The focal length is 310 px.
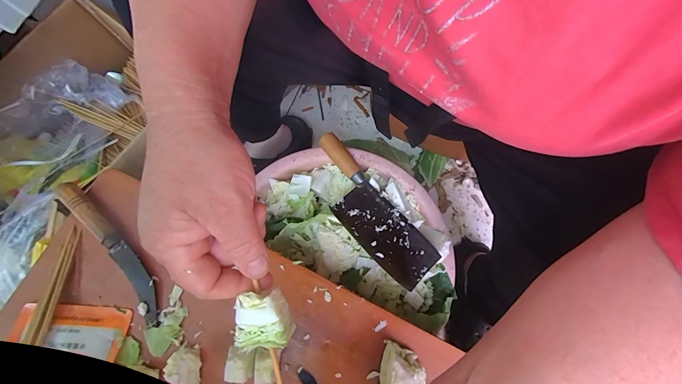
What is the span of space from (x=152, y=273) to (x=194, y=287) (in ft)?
0.829

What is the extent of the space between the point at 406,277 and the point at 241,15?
1.250 feet

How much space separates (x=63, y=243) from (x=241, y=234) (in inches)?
14.29

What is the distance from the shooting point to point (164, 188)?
0.163 metres

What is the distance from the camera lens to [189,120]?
0.173 metres

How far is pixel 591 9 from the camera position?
13.0 centimetres

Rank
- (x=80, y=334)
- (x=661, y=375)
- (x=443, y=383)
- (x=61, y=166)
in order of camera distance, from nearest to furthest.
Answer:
(x=661, y=375), (x=443, y=383), (x=80, y=334), (x=61, y=166)

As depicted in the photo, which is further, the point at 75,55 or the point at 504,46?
the point at 75,55

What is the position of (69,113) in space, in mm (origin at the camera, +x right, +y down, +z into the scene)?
(-568, -164, 640)

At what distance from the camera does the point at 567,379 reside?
0.171 meters

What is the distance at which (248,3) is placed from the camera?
23.5cm

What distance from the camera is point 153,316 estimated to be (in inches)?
14.73

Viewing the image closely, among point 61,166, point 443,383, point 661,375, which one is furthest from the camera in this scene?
point 61,166

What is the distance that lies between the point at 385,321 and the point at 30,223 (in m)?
0.533

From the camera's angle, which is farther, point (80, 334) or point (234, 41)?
point (80, 334)

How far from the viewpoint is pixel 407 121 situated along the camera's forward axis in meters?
0.347

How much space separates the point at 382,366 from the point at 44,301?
1.325 feet

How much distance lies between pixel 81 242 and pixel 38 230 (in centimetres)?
15.1

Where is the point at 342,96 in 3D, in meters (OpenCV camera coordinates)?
(0.003, -0.230, 0.738)

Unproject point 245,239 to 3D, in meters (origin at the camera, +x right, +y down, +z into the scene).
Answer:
(-0.057, 0.029, 0.183)

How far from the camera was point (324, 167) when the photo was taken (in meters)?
0.552

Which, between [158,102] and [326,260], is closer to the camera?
[158,102]

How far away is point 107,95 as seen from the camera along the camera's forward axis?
2.162ft
